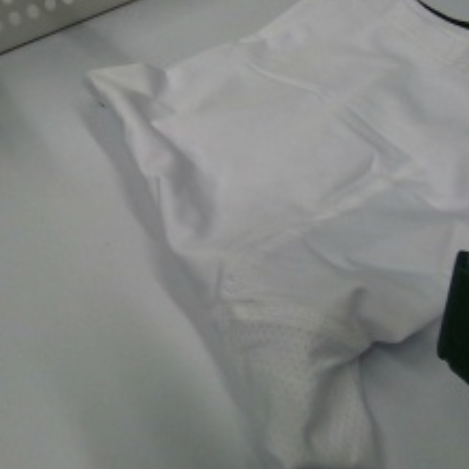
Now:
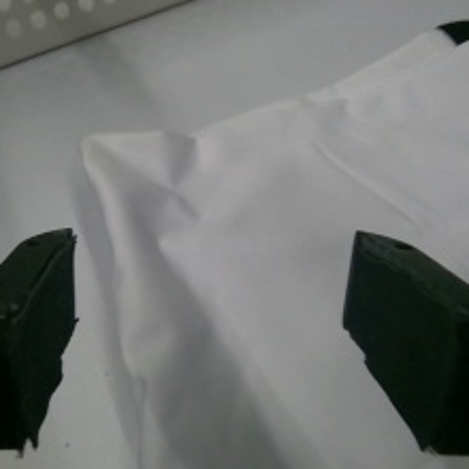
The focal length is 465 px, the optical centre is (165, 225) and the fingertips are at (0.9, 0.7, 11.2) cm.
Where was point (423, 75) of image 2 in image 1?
[314, 16]
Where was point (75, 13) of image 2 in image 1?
[60, 6]
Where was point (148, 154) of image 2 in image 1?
[134, 78]
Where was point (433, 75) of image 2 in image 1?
[321, 15]
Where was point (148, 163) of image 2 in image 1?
[135, 83]
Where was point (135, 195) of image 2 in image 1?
[131, 97]
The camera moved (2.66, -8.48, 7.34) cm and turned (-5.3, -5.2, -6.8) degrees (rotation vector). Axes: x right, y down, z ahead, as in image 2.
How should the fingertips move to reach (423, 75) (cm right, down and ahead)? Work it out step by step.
Match in image 1: (314, 16)
Lens distortion: small
With the camera's turn undone = (314, 16) rotated by (5.3, 5.2, 6.8) degrees = (399, -23)
Shift in y = -23 − 75 = -98 px
Pixels from centre = -23 − 225 = -248 px
Depth = (focal length × move down − pixels from centre × move ahead) / shift = (465 × (-8.48) − (-248) × 7.34) / (-98) = (-3943.2 − (-1820.32)) / (-98) = -2122.88 / (-98) = 21.7 cm
Right of the camera = (x − centre x) × depth / focal length = (423 − 165) × 21.7 / 465 = 12.0 cm
Down from the camera = (y − centre y) × depth / focal length = (75 − 225) × 21.7 / 465 = -7.0 cm
Offset = (right, down, depth) − fingertips = (12.0, -7.0, 21.7) − (0.9, 0.7, 11.2) = (11.1, -7.7, 10.5) cm
Would closing now pinch that exact spot? no
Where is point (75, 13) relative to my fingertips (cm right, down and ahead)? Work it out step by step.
Match in image 1: (60, 6)
Lens distortion: small
With the camera's turn undone = (60, 6) rotated by (5.3, 5.2, 6.8) degrees = (129, -54)
Shift in y = -54 − 13 = -67 px
Pixels from centre = -54 − 225 = -279 px
Depth = (focal length × move down − pixels from centre × move ahead) / shift = (465 × (-8.48) − (-279) × 7.34) / (-67) = (-3943.2 − (-2047.86)) / (-67) = -1895.34 / (-67) = 28.3 cm
Right of the camera = (x − centre x) × depth / focal length = (75 − 165) × 28.3 / 465 = -5.5 cm
Down from the camera = (y − centre y) × depth / focal length = (13 − 225) × 28.3 / 465 = -12.9 cm
Offset = (right, down, depth) − fingertips = (-5.5, -12.9, 28.3) − (0.9, 0.7, 11.2) = (-6.4, -13.6, 17.1) cm
Would closing now pinch that exact spot? no
